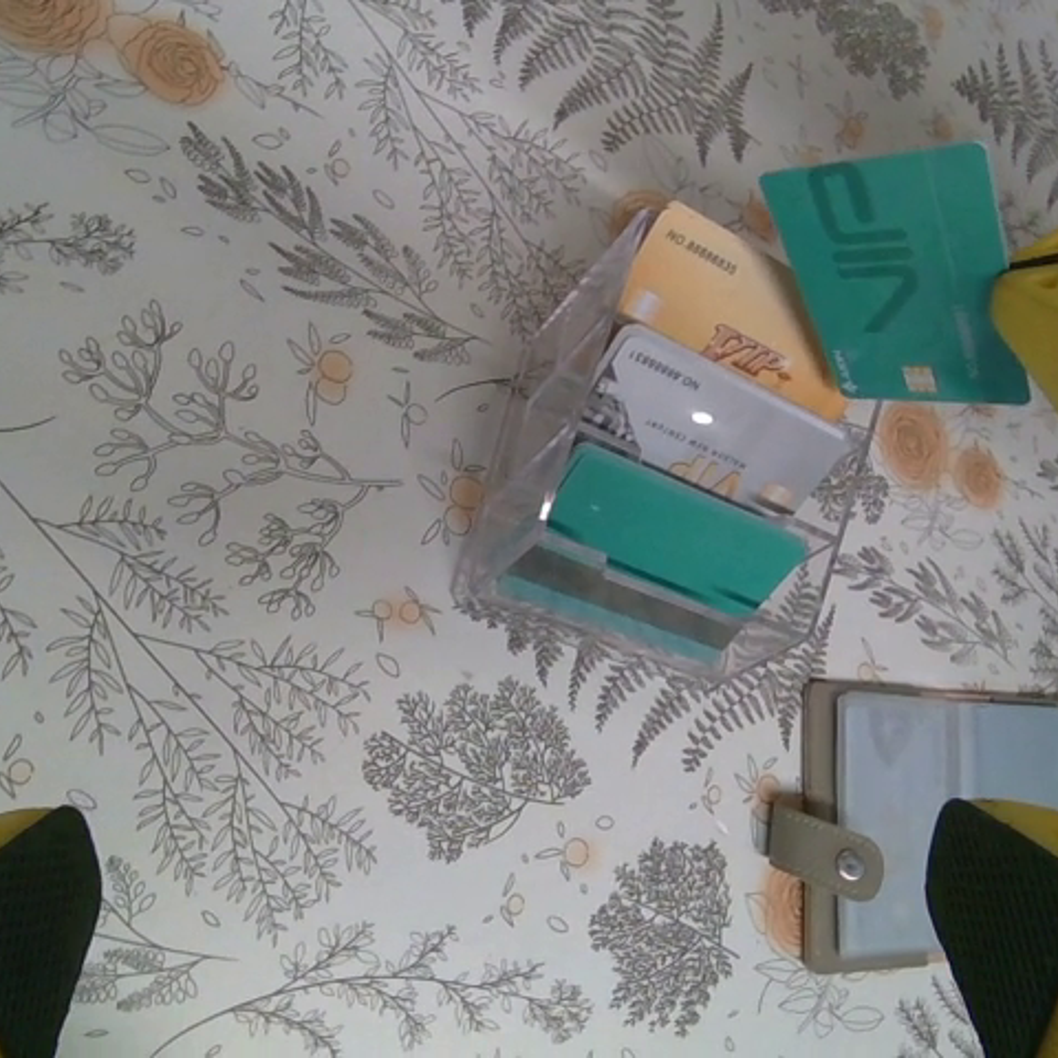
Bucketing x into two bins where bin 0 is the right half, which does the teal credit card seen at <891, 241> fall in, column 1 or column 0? column 0
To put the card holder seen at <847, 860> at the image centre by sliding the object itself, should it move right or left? left
